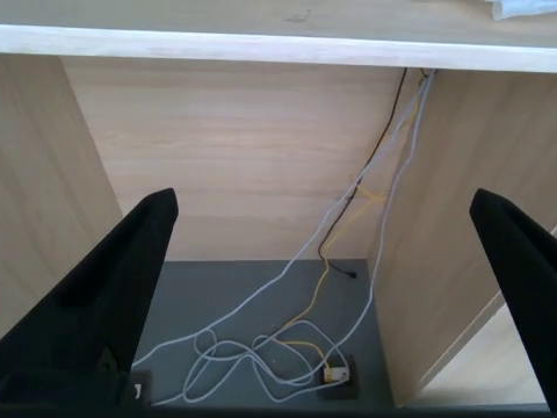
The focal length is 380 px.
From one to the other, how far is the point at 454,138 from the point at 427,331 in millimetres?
399

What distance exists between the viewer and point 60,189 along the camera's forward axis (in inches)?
31.07

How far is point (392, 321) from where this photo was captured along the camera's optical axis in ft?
3.316

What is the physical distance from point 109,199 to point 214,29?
82.5 cm

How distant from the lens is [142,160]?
0.965 meters

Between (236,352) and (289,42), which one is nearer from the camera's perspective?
(289,42)

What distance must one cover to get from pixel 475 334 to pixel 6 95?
0.845m

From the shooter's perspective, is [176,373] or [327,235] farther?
[327,235]

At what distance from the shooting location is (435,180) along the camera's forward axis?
2.545 ft

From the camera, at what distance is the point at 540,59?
0.278 meters

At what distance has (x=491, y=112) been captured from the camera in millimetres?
595

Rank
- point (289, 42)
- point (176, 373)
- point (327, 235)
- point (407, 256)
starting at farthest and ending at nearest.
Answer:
point (327, 235) > point (176, 373) > point (407, 256) > point (289, 42)

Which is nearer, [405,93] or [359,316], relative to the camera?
[405,93]

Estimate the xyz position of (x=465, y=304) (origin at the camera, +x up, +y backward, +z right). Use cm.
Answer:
(-16.7, -66.2, 32.6)

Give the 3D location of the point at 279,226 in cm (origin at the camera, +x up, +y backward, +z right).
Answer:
(-5.7, -114.9, 0.4)

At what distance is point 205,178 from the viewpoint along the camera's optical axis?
1006 millimetres

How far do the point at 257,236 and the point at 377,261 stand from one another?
1.193 feet

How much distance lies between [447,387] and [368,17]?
2.614ft

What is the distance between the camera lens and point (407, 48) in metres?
0.271

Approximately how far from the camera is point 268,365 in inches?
41.49

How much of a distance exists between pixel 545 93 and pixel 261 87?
51.9 cm

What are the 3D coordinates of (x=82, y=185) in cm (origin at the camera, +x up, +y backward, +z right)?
(4.9, -87.3, -41.9)

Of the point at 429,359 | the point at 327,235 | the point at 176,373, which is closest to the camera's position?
the point at 429,359
